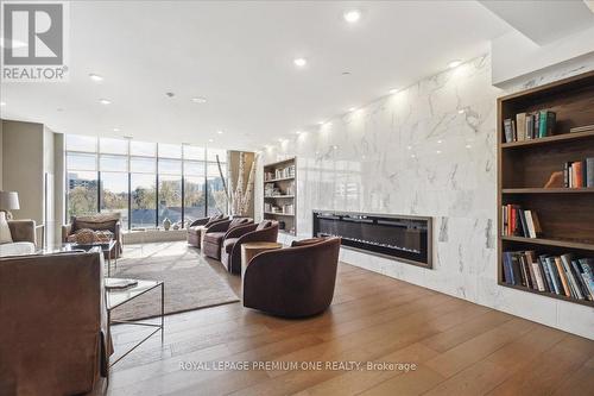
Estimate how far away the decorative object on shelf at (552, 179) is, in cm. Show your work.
Edges: (544, 184), (563, 184)
Physical span ≈ 17.1 cm
Span in the image = 563 - 544 = 19 px
Focal length ≈ 270 px
Distance = focal length · physical span / span in the image = 270 · 17.1 / 19 = 243.0 cm
